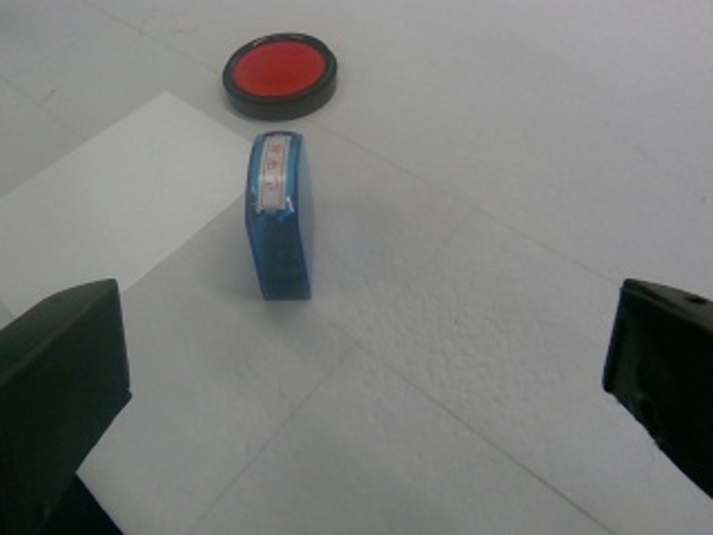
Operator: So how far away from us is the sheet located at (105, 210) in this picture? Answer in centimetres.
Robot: 24.4 cm
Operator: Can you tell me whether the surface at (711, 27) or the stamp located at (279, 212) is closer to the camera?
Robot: the stamp located at (279, 212)
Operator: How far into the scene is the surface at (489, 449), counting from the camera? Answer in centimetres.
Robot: 17.9 cm
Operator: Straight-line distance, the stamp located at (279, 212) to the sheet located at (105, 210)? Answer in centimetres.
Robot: 12.9 cm
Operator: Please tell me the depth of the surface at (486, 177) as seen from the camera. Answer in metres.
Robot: 0.252 m
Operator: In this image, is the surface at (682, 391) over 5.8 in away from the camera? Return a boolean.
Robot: false
